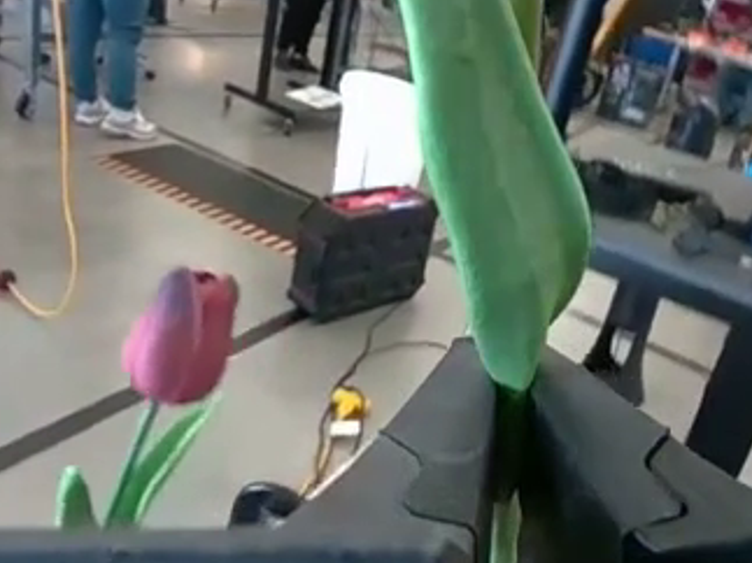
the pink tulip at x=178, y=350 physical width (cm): 3
